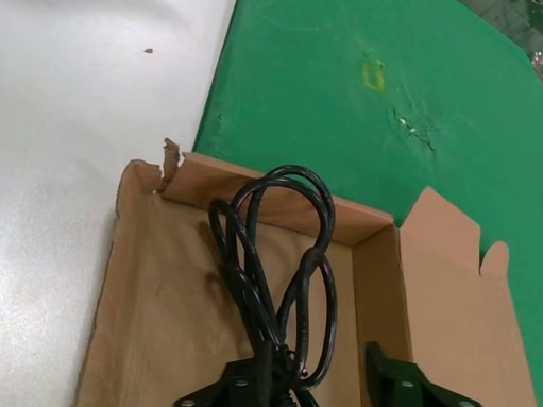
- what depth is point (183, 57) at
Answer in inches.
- about 14.4 in
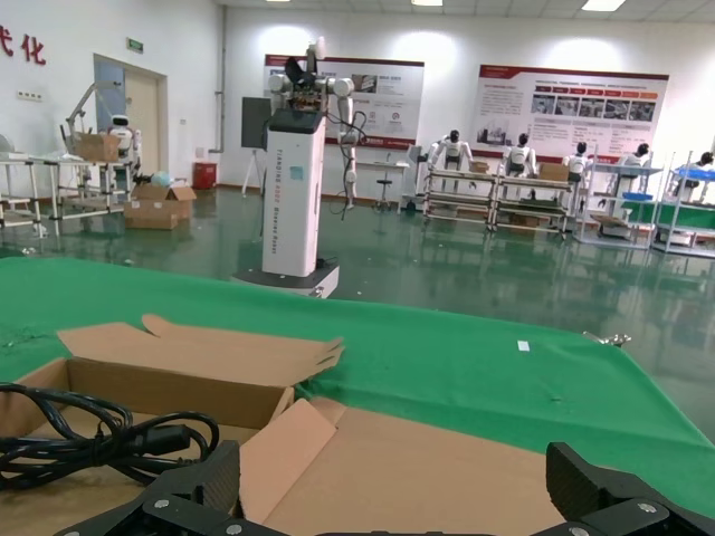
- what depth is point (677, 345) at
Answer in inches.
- about 109.0 in
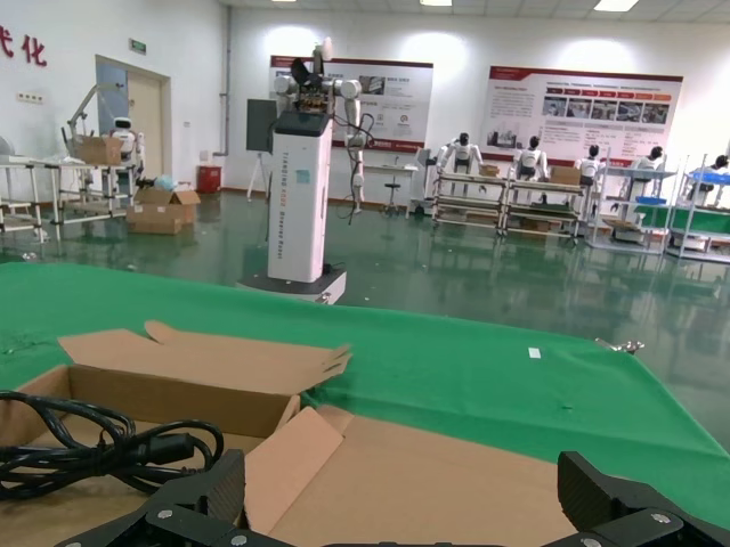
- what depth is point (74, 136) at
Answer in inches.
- about 190.0 in
